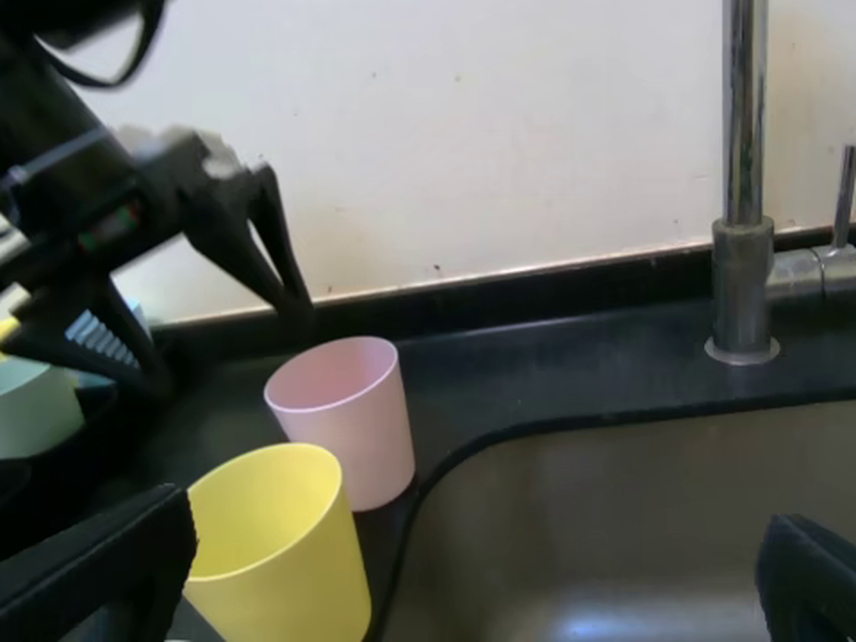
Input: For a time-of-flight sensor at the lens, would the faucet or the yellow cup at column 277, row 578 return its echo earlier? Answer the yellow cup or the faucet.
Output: the yellow cup
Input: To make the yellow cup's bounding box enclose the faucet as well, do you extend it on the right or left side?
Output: right
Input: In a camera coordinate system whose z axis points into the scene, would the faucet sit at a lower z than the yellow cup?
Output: no
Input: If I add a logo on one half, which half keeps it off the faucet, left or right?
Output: left
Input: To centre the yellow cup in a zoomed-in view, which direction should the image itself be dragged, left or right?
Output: right
